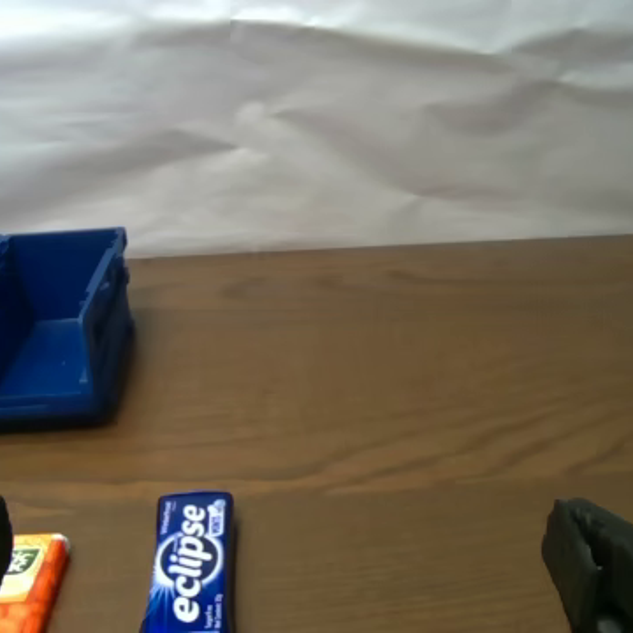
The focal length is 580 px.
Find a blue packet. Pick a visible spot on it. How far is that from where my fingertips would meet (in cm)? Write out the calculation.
Where the fingertips would meet: pixel (285, 499), depth: about 9.9 cm
Blue packet: pixel (190, 586), depth: about 25.1 cm
Ahead = object depth - fingertip depth = 25.1 - 9.9 = 15.2 cm
Right of the fingertips: about -4.1 cm
Down from the fingertips: about 8.5 cm
Straight-line distance = sqrt(ahead^2 + right^2 + down^2) = sqrt(15.2^2 + (-4.1)^2 + 8.5^2) = 17.9 cm
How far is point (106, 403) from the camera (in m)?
0.374
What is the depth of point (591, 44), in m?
0.542
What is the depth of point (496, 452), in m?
0.352
